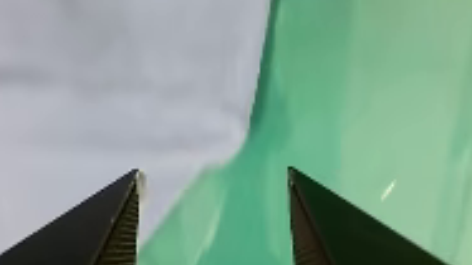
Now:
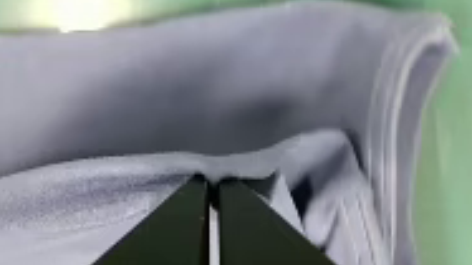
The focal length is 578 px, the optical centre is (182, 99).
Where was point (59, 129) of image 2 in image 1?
out of view
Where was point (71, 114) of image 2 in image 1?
out of view
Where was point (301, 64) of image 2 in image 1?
out of view
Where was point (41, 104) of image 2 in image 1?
out of view
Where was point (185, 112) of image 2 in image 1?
out of view
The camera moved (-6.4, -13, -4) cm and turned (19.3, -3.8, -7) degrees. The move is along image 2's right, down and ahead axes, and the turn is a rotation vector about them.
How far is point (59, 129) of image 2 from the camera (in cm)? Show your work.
Same point in image 1: out of view, so can't triangulate
Depth ≈ 25.4 cm
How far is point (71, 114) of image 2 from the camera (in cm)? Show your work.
Same point in image 1: out of view, so can't triangulate
Depth ≈ 25.2 cm
